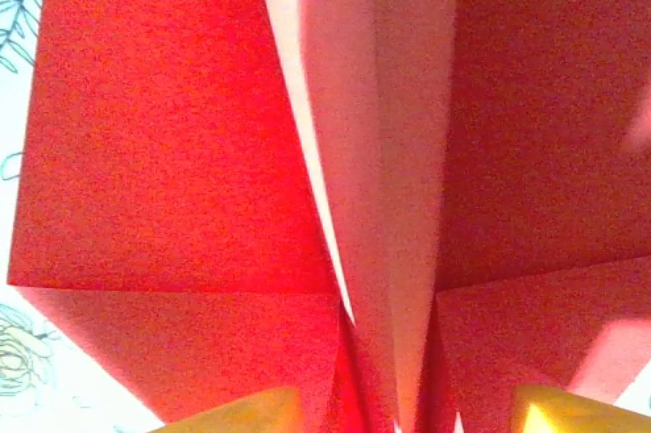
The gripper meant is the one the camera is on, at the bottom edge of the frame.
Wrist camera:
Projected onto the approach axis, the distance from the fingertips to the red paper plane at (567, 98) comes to 0.02 m.
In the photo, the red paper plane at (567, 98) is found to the right of the gripper.
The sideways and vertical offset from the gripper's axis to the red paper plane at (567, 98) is 0.03 m right and 0.05 m up.
